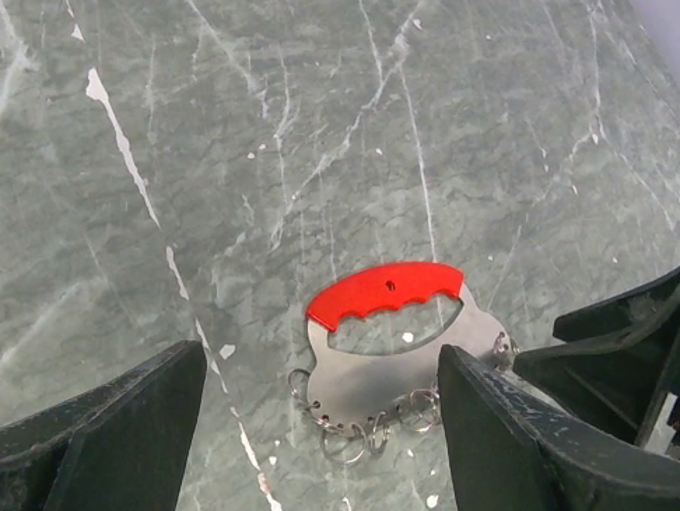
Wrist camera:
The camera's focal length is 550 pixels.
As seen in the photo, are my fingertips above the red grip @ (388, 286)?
no
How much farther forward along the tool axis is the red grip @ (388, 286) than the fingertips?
approximately 14.0 cm
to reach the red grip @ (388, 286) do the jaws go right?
yes
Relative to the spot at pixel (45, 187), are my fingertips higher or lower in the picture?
lower
